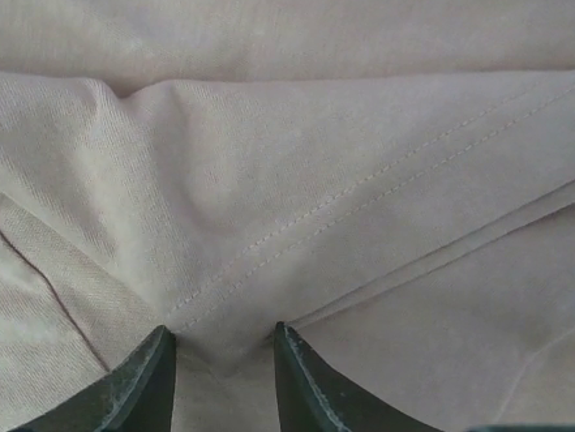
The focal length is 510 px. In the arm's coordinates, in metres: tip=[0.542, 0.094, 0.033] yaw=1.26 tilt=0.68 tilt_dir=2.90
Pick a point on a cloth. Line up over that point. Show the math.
Cloth: pixel (385, 153)
Where the gripper would land: (224, 339)
Gap right in the picture ~ 0.043 m
Gap up in the picture ~ 0.053 m
Picture right, in the arm's axes = (cos(yaw), sin(yaw)) = (cos(1.26), sin(1.26)) = (0.306, 0.952)
Picture up, in the arm's axes = (-sin(yaw), cos(yaw)) = (-0.952, 0.306)
Move = gap right * picture right + gap up * picture up = 0.043 * (0.306, 0.952) + 0.053 * (-0.952, 0.306) = (-0.037, 0.057) m
Goal = tip + move = (0.542, 0.094) + (-0.037, 0.057) = (0.505, 0.151) m
Distance to move = sqrt((-0.037)**2 + 0.057**2) = 0.068 m
Lined up already (within 0.02 m)? 0.068 >= 0.02, so no
